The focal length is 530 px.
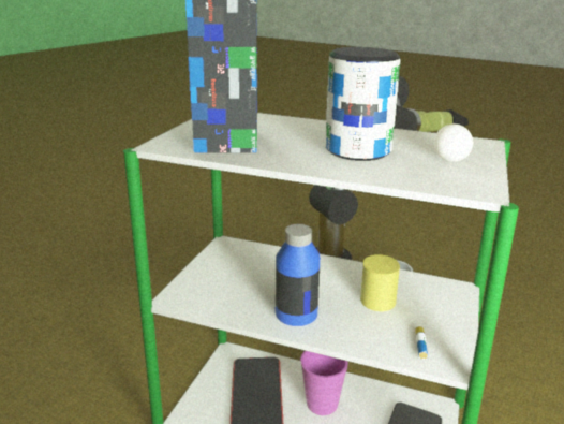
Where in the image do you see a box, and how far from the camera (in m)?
(222, 42), 0.527 m

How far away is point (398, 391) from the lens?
2.707 feet

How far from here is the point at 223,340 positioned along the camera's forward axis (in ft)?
3.013

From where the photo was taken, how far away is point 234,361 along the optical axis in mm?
873

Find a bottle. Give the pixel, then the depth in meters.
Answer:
[297,278], 0.609 meters

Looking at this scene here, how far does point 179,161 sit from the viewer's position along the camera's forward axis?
22.30 inches

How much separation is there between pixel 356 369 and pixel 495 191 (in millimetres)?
478

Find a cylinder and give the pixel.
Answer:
(380, 282)

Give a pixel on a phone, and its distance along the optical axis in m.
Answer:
[256, 399], 0.800 m

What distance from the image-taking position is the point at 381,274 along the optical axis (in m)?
0.641

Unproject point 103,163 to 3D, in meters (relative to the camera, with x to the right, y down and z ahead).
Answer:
(-0.565, -0.154, 1.697)

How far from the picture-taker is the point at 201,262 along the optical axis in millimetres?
765

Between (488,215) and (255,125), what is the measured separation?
32.2 cm

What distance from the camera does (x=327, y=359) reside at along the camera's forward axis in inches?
31.62

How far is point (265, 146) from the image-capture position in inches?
23.63

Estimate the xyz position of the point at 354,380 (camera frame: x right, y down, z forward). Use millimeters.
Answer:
(113, 261, 845)

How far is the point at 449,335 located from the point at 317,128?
29.4cm

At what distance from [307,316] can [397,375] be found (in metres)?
0.310
